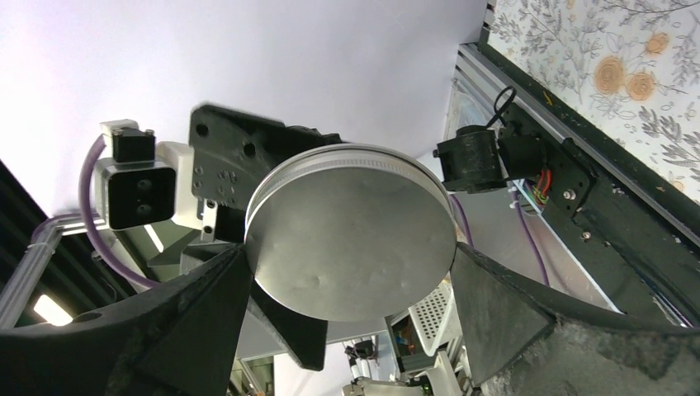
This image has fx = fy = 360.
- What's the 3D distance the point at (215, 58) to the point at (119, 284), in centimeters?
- About 293 cm
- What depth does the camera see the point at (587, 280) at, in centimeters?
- About 46 cm
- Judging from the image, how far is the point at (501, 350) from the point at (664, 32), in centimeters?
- About 39 cm
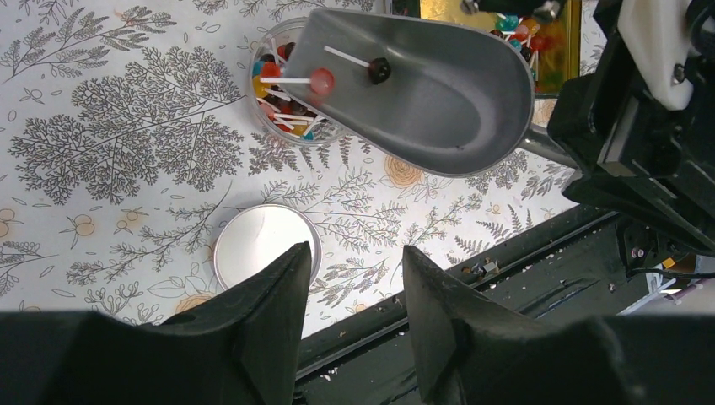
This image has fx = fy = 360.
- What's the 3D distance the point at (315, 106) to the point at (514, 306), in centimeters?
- About 32 cm
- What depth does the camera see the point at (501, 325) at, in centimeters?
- About 7 cm
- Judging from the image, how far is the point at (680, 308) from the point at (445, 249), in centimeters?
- About 40 cm
